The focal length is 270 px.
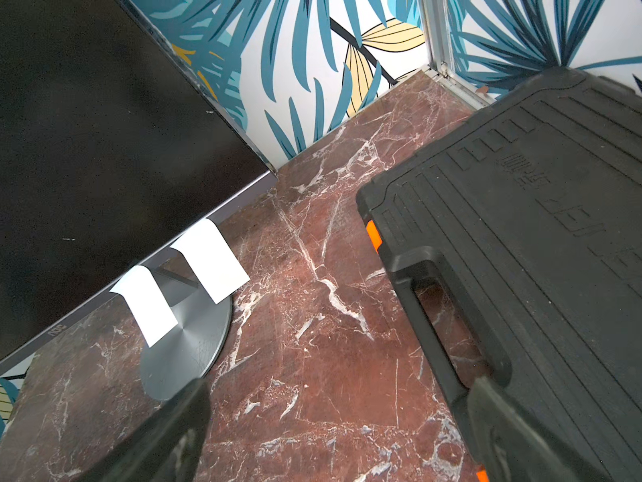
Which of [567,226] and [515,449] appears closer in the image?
[515,449]

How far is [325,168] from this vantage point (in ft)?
1.69

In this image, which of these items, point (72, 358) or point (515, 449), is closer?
point (515, 449)

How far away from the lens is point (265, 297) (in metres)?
0.44

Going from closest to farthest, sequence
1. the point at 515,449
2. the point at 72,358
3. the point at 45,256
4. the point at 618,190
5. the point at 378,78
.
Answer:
the point at 515,449 → the point at 618,190 → the point at 45,256 → the point at 378,78 → the point at 72,358

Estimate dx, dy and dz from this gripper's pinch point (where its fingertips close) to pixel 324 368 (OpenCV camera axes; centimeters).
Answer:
(-0.2, 9.8, 24.2)

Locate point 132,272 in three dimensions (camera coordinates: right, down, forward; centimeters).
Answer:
(-20.0, 3.1, 30.2)

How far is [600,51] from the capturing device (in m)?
0.25

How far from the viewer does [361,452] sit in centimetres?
27.8

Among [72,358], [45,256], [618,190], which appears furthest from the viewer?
[72,358]

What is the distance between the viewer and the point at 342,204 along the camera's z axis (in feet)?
1.48

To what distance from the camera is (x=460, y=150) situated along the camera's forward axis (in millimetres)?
290

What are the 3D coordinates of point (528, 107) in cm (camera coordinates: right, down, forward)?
(22.0, -13.2, 27.0)

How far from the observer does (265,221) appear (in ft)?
1.74

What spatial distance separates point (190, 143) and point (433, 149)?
0.831 ft

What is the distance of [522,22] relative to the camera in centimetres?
31.8

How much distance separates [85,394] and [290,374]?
469 mm

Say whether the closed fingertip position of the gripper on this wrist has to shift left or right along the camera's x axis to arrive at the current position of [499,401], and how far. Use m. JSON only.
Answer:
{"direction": "right", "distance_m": 0.046}

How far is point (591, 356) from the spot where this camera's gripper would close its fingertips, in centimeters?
18.7

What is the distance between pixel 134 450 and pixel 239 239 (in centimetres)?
49.0

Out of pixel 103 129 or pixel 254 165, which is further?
pixel 254 165

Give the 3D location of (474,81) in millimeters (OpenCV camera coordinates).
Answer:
(291, -280, 486)

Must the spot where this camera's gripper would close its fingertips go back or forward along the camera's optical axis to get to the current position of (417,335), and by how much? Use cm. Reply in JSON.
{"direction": "forward", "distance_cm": 15.8}

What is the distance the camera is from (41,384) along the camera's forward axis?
2.144 ft

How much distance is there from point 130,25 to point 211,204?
0.14 metres

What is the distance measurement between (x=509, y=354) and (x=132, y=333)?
0.65 metres

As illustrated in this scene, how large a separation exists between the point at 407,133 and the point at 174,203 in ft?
1.21
